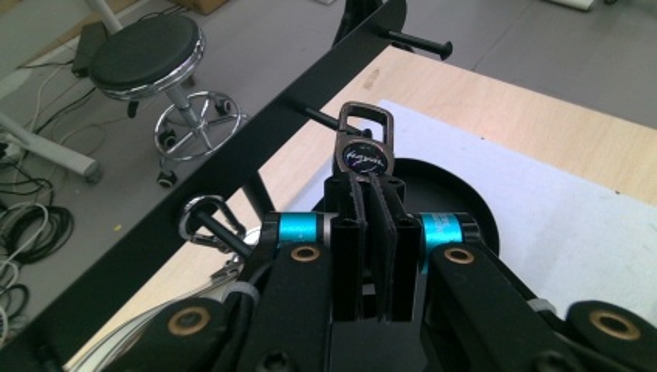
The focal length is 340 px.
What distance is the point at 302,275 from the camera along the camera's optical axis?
6.6 centimetres

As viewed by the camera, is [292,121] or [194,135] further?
[194,135]

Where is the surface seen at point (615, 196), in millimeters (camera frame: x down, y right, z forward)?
(9, 264, 307)

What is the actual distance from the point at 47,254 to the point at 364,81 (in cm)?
125.9

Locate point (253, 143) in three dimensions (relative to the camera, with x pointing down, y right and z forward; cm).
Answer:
(-1.9, -3.3, 14.7)

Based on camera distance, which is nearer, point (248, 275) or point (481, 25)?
point (248, 275)

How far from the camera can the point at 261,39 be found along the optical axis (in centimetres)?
169.0

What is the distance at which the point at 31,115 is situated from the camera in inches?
61.99

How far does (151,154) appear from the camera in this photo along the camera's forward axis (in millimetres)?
1327

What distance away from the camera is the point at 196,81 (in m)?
1.57

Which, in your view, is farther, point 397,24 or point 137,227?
point 397,24

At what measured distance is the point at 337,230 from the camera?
8.2 cm

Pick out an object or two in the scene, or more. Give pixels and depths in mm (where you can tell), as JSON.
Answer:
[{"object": "ring", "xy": [364, 121]}, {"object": "black rack", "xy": [233, 146], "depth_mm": 140}, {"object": "key fob", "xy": [366, 146]}, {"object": "peg", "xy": [315, 117], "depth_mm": 155}]

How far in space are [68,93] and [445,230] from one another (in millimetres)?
2079

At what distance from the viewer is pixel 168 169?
119.5 cm

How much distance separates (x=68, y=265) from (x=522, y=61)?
1.83m

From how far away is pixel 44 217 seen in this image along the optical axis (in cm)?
120.8

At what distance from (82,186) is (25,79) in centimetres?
96.9
